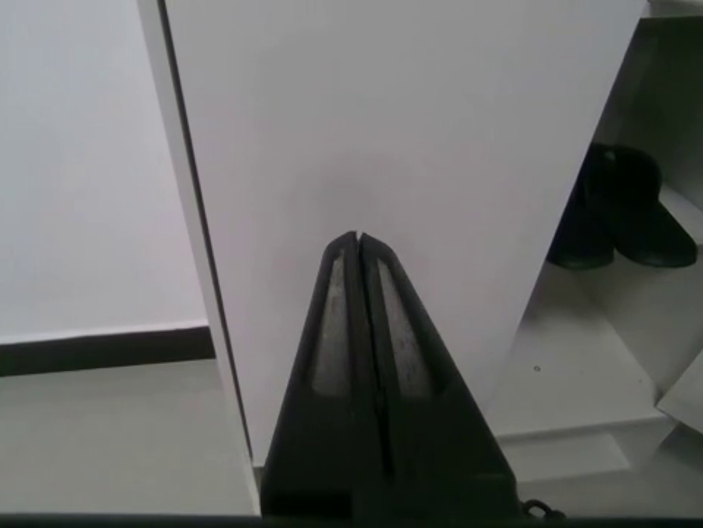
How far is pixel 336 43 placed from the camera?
0.212 metres

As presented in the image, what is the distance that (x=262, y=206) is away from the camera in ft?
0.840

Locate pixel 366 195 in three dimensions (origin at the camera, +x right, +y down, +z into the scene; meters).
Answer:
(0.008, -0.038, 0.268)

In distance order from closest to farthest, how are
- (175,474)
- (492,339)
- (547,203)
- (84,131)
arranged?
(547,203) → (492,339) → (84,131) → (175,474)

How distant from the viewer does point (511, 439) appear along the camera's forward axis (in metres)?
0.515

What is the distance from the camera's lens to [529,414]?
0.525 metres

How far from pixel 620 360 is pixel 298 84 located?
0.534 m

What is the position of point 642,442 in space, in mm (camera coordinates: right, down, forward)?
(341, 210, 581)

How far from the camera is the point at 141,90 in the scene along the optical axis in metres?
0.456

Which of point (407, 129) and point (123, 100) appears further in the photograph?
point (123, 100)

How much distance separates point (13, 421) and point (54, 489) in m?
0.126

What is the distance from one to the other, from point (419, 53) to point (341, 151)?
58 mm

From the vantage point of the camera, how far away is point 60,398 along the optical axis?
2.093 ft

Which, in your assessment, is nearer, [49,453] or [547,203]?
[547,203]

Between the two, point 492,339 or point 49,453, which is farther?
point 49,453

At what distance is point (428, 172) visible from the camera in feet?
0.874

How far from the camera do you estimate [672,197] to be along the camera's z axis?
49.4cm

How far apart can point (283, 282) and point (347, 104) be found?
0.116 metres

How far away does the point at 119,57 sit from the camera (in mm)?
435

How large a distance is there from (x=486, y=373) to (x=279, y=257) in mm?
220

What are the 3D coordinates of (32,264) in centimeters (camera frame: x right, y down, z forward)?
(-39.2, 0.1, 56.2)

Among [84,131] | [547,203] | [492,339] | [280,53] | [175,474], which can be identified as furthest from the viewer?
[175,474]

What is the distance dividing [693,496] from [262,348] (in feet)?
1.956
